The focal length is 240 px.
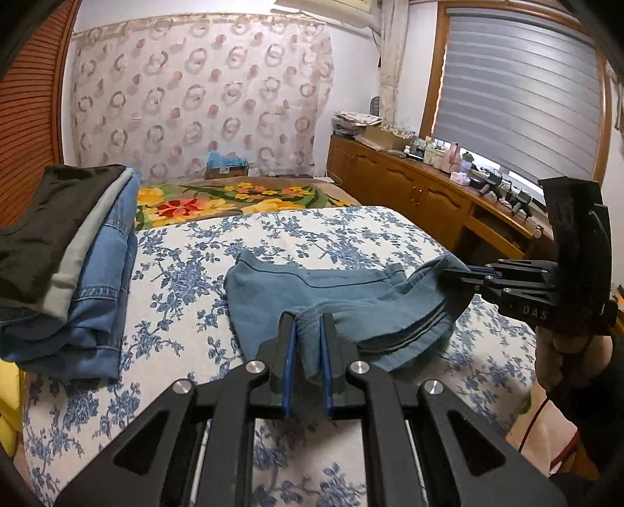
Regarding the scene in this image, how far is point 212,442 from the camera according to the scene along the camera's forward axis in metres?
0.043

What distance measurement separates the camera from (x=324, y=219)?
0.432 m

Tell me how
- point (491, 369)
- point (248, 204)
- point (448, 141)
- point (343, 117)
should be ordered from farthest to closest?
point (343, 117)
point (448, 141)
point (248, 204)
point (491, 369)

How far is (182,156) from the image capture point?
1616 mm

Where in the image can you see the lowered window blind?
(523, 90)

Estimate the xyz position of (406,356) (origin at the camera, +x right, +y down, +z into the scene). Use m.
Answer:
(0.073, 0.074, 0.162)

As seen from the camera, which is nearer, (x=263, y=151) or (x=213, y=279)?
(x=213, y=279)

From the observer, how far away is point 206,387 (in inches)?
2.68

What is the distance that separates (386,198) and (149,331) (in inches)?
67.34

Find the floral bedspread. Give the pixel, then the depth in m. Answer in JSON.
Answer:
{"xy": [187, 273], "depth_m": 0.266}

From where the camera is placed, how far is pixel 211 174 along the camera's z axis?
64.97 inches

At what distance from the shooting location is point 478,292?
0.523ft

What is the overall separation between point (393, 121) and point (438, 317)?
2.158 metres

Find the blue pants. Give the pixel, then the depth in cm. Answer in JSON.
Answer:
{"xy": [332, 291], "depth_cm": 26.5}

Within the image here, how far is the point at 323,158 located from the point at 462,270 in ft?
7.382

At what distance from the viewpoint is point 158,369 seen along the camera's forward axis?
6.44 inches

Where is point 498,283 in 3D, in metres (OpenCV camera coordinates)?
(0.144, 0.019, 0.141)

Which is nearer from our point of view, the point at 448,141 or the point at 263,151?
the point at 448,141

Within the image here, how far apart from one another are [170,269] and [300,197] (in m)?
1.021

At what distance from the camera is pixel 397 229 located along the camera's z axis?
1.471ft
